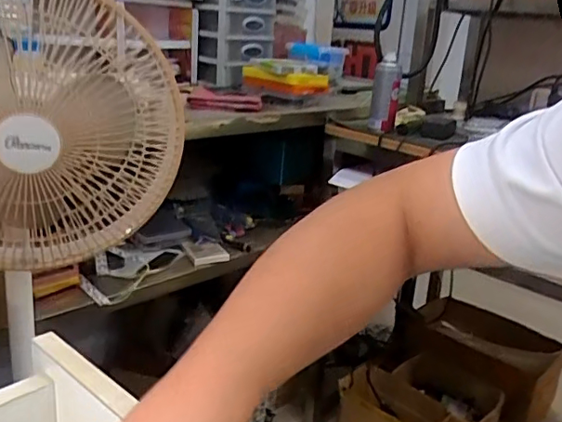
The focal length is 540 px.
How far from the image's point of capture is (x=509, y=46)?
1359 millimetres

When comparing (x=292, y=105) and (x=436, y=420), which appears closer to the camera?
(x=292, y=105)

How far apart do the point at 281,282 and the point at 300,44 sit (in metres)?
1.123

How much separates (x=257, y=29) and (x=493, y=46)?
0.588m

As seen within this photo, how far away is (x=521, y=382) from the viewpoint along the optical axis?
134.4 centimetres

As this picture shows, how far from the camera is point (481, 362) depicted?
1.374 metres

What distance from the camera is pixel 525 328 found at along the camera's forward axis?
1433mm

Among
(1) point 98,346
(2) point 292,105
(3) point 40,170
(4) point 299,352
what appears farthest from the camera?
(1) point 98,346

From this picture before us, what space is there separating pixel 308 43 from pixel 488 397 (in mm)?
979

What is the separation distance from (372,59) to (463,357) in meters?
1.252

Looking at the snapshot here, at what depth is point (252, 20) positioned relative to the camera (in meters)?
1.211

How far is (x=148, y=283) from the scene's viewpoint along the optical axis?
90.3 cm

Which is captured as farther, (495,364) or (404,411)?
(495,364)

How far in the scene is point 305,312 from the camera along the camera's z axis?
300 millimetres

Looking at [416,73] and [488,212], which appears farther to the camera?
[416,73]

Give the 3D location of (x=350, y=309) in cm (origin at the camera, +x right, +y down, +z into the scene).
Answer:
(4.1, 5.8, 31.7)

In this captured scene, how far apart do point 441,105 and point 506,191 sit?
1.145 meters

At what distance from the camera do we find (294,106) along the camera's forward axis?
105.9cm

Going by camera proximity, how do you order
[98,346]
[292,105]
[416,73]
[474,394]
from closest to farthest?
[292,105] → [416,73] → [474,394] → [98,346]

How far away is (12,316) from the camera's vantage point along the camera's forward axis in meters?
0.758

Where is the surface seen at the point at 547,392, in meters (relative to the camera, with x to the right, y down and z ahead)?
(0.678, 0.462, 1.380)

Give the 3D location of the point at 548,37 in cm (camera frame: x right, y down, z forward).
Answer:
(68.7, -44.5, 139.3)

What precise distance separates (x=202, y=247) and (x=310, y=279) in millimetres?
739
